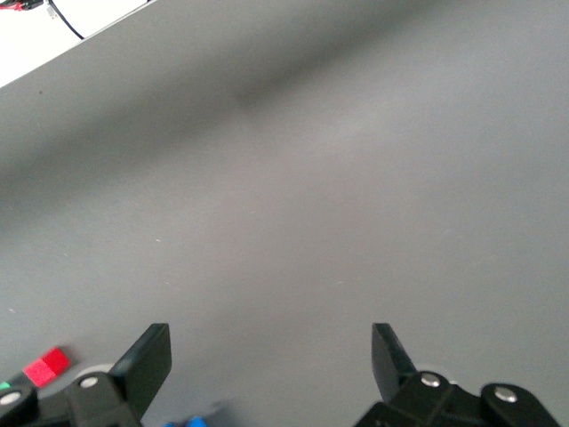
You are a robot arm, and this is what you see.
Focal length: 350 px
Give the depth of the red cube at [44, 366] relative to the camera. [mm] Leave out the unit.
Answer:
527
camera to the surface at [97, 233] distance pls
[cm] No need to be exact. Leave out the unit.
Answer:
54
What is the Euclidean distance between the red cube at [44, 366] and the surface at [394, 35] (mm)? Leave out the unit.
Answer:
736
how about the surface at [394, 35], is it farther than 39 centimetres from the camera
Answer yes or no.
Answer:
yes
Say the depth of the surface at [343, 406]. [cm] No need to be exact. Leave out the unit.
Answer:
59
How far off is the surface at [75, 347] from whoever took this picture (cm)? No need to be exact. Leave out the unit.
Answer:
56
